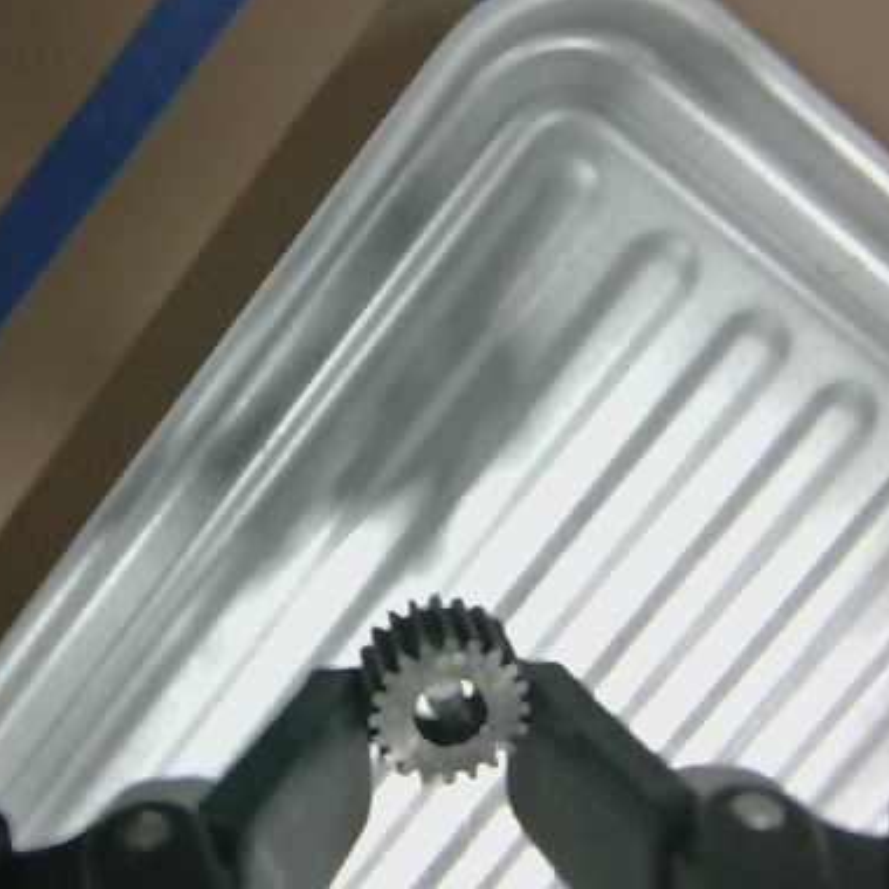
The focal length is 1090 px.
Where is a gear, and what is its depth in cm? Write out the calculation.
Pixel: (445, 684)
Endpoints: (435, 597), (455, 776)
Apparent span = √((455 − 435)² + (776 − 597)²) = 180 px
Real span ≈ 2.2 cm
Distance = focal length × real span ÷ apparent span = 1090 × 2.2 ÷ 180 = 13.3 cm
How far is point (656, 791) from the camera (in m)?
0.112
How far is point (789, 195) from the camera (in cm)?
16.9
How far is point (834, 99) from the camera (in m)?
0.169
